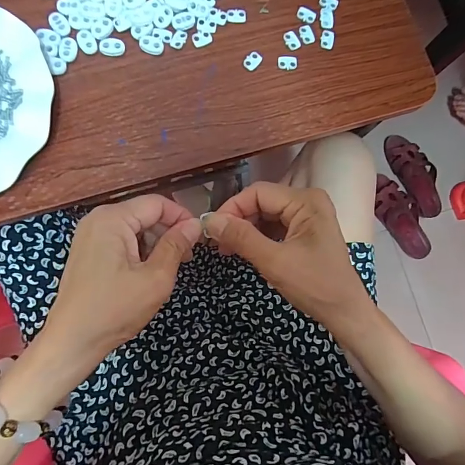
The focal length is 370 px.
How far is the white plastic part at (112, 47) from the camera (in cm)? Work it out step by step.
Opposite edges: (98, 47), (125, 47)
Real span ≈ 2.4 cm
Span in pixels = 125 − 98 = 27 px
Depth = focal length × real span ÷ span in pixels = 370 × 2.4 ÷ 27 = 32.9 cm
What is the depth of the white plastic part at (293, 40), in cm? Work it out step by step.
Opposite edges: (286, 32), (296, 49)
Real span ≈ 2.0 cm
Span in pixels = √((296 − 286)² + (49 − 32)²) = 20 px
Depth = focal length × real span ÷ span in pixels = 370 × 2.0 ÷ 20 = 37.0 cm
